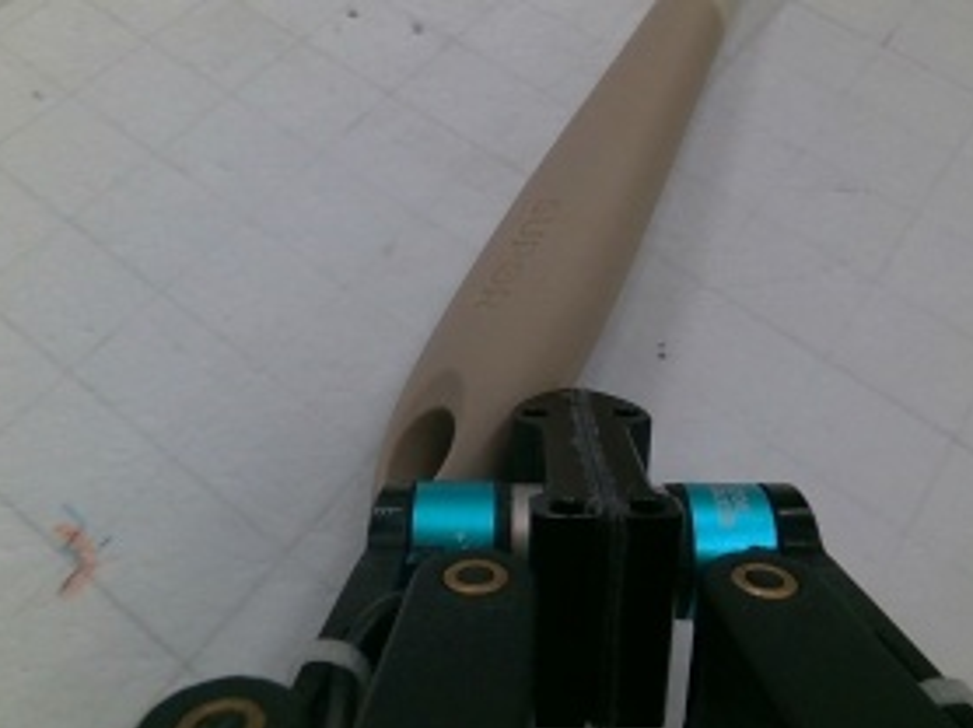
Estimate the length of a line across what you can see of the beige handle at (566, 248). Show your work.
Real size: about 1.9 cm
Edges: (508, 215), (620, 280)
Size in the image = sqrt((620 - 508)^2 + (280 - 215)^2) = 129 px
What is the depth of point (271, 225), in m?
0.136
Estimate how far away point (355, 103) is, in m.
0.149
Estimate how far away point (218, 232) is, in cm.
13.5
